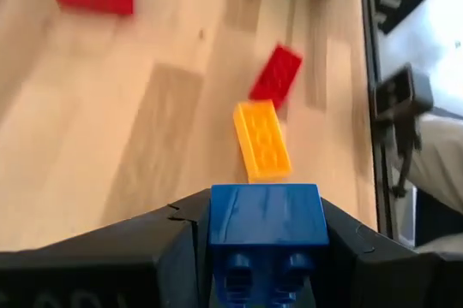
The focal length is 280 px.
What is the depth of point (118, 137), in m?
0.223
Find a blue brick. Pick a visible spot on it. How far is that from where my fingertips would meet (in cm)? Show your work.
Where the fingertips would meet: pixel (255, 205), depth ≈ 11.0 cm
Blue brick: pixel (266, 224), depth ≈ 7.5 cm
Forward = object depth - fingertip depth = 7.5 - 11.0 = -3.5 cm
Right of the fingertips ≈ 0.0 cm
Down from the fingertips ≈ -0.1 cm
Straight-line distance = √(forward² + right² + down²) = √((-3.5)² + 0.0² + (-0.1)²) = 3.5 cm
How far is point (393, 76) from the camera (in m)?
0.290
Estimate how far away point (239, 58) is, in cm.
29.0
